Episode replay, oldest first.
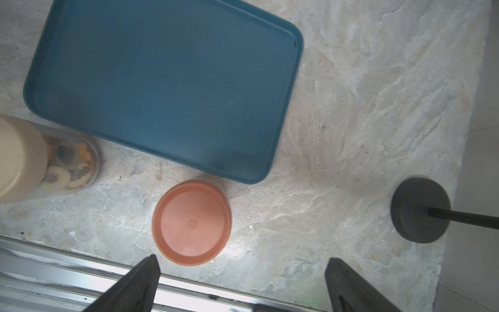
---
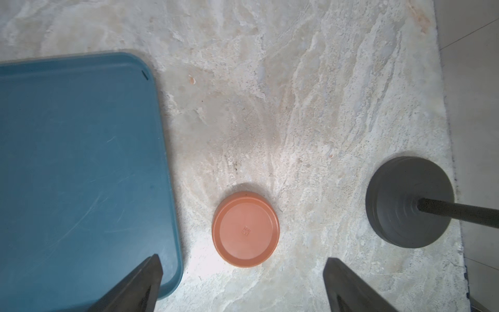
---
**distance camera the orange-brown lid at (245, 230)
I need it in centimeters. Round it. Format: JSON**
{"result_cm": 21}

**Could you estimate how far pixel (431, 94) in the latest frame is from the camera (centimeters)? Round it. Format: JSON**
{"result_cm": 24}

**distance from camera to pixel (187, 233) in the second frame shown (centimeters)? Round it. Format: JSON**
{"result_cm": 22}

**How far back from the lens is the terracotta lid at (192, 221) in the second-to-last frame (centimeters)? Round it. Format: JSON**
{"result_cm": 19}

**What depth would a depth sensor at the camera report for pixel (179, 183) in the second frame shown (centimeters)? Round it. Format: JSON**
{"result_cm": 22}

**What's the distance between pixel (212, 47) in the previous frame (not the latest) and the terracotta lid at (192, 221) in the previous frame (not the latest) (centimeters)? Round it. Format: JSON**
{"result_cm": 26}

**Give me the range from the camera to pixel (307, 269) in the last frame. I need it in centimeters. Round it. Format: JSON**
{"result_cm": 24}

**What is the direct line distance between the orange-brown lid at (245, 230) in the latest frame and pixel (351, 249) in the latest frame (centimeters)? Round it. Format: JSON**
{"result_cm": 15}

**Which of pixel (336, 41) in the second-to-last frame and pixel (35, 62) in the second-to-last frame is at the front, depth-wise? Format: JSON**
{"result": "pixel (35, 62) in the second-to-last frame"}

